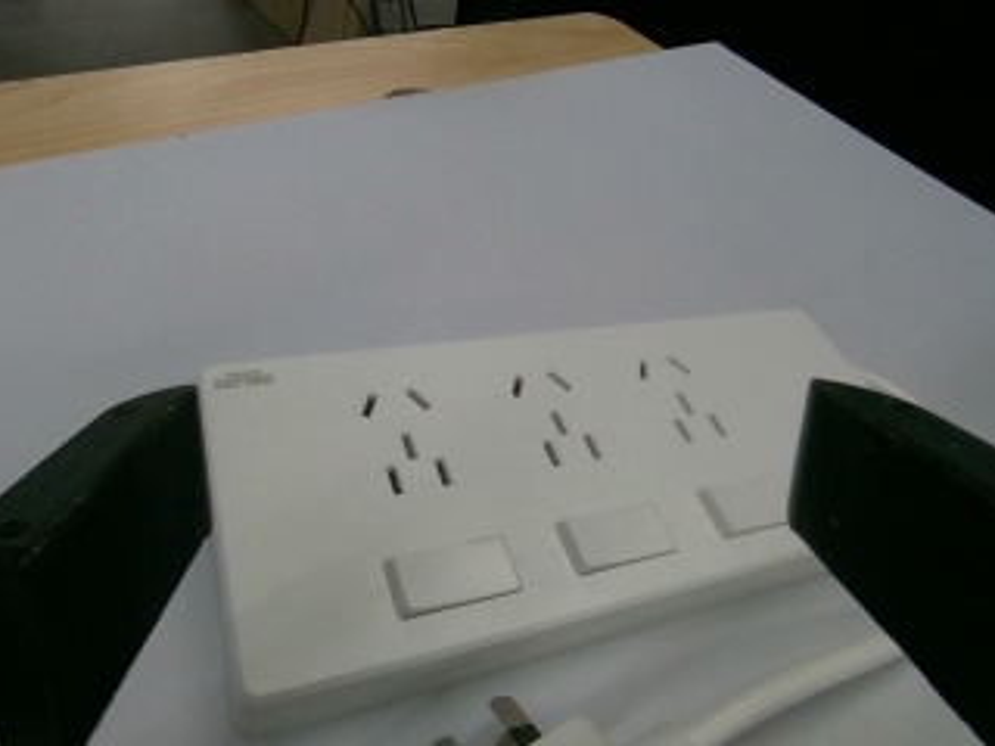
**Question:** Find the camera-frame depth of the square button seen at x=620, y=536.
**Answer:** 16.6 centimetres.

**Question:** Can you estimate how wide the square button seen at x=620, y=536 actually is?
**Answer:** 1.3 centimetres.

